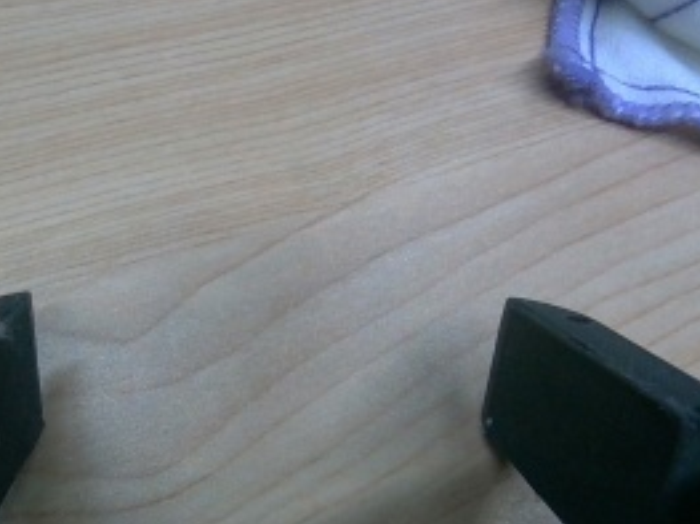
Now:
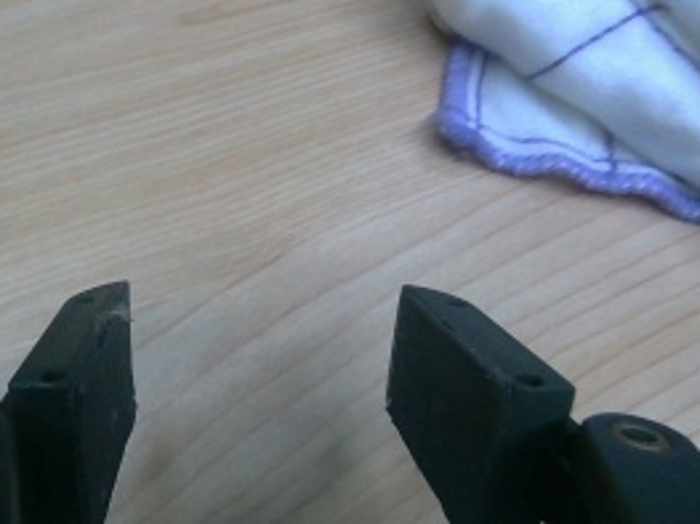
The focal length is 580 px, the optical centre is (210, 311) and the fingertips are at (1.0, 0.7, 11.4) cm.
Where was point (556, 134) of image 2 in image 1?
[685, 82]
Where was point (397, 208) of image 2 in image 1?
[499, 154]
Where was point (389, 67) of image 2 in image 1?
[489, 4]
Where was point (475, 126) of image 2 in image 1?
[591, 68]
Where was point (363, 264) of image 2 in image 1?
[458, 211]
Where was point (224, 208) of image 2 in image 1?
[303, 141]
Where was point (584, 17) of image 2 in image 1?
out of view
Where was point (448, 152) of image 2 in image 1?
[556, 98]
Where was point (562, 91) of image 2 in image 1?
[695, 34]
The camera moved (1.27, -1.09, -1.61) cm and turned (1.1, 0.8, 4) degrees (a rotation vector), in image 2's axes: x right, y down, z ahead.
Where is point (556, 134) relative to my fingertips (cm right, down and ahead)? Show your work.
Match in image 1: (685, 82)
Lens distortion: small
With the camera's turn undone = (685, 82) rotated by (-1.1, -0.8, -4) degrees = (652, 66)
Disparity in x = 652 − 556 = 96 px
Pixels from centre = 652 − 210 = 442 px
Depth = (focal length × move right − pixels from centre × move ahead) ÷ disparity = (580 × 1.27 − 442 × (-1.61)) ÷ 96 = (736.6 − (-711.62)) ÷ 96 = 1448.22 ÷ 96 = 15.1 cm
Right of the camera = (x − centre x) × depth ÷ focal length = (556 − 210) × 15.1 ÷ 580 = 9.0 cm
Down from the camera = (y − centre y) × depth ÷ focal length = (134 − 311) × 15.1 ÷ 580 = -4.6 cm
From the fingertips = (right, down, depth) − fingertips = (9.0, -4.6, 15.1) − (1.0, 0.7, 11.4) = (8.0, -5.3, 3.7) cm
Would closing now pinch that exact spot? no
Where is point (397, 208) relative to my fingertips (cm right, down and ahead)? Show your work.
Match in image 1: (499, 154)
Lens distortion: small
With the camera's turn undone = (499, 154) rotated by (-1.1, -0.8, -4) degrees = (476, 148)
Disparity in x = 476 − 397 = 79 px
Pixels from centre = 476 − 210 = 266 px
Depth = (focal length × move right − pixels from centre × move ahead) ÷ disparity = (580 × 1.27 − 266 × (-1.61)) ÷ 79 = (736.6 − (-428.26)) ÷ 79 = 1164.86 ÷ 79 = 14.7 cm
Right of the camera = (x − centre x) × depth ÷ focal length = (397 − 210) × 14.7 ÷ 580 = 4.7 cm
Down from the camera = (y − centre y) × depth ÷ focal length = (208 − 311) × 14.7 ÷ 580 = -2.6 cm
From the fingertips = (right, down, depth) − fingertips = (4.7, -2.6, 14.7) − (1.0, 0.7, 11.4) = (3.7, -3.3, 3.3) cm
Would closing now pinch that exact spot? no
